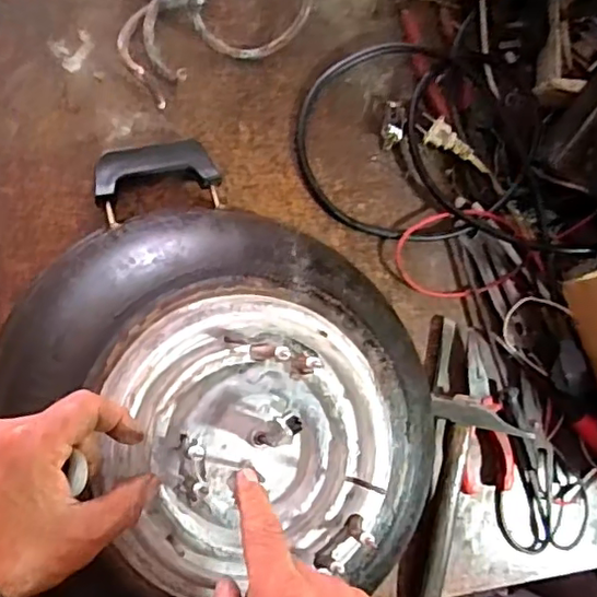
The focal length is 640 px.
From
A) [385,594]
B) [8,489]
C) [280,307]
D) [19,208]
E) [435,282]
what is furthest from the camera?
[435,282]

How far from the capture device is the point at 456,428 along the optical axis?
0.573 meters

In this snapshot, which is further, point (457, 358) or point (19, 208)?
point (457, 358)

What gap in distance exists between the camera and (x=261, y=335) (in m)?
0.409

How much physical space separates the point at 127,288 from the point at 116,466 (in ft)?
0.376

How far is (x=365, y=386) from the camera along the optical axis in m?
0.427

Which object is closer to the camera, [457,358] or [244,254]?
[244,254]

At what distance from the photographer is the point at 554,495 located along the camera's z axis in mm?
621

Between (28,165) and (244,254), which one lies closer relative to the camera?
(244,254)

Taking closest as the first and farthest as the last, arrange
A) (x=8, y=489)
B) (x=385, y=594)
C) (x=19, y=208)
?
(x=8, y=489) < (x=19, y=208) < (x=385, y=594)

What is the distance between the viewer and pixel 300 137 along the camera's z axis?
578 mm

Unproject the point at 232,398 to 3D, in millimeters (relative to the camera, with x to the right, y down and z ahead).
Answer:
(-41, 62, 387)

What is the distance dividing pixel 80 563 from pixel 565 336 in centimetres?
47.1

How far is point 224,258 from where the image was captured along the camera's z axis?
16.74 inches

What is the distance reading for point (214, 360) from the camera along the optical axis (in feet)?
1.283

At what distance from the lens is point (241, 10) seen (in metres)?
0.587

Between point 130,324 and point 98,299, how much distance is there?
0.112 feet

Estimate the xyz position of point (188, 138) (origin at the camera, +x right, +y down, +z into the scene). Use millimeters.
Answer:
(-95, -135, 546)

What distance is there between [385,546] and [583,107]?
428mm

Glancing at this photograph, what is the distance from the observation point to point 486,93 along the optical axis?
637mm

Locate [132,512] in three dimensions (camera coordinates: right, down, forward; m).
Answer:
(-0.091, 0.118, 0.337)

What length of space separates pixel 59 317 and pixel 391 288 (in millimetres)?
306

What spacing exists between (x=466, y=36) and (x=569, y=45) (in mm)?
91
